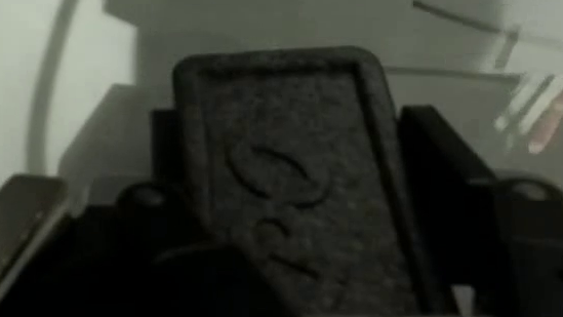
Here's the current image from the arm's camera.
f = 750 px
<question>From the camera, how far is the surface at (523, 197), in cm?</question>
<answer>13</answer>
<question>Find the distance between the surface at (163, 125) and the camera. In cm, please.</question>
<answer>15</answer>
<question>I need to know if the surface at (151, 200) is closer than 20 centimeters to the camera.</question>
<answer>Yes.</answer>
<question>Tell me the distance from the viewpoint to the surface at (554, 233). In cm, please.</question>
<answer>12</answer>
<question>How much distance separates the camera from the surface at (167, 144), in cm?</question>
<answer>15</answer>
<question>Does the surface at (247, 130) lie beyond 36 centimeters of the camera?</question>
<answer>No.</answer>
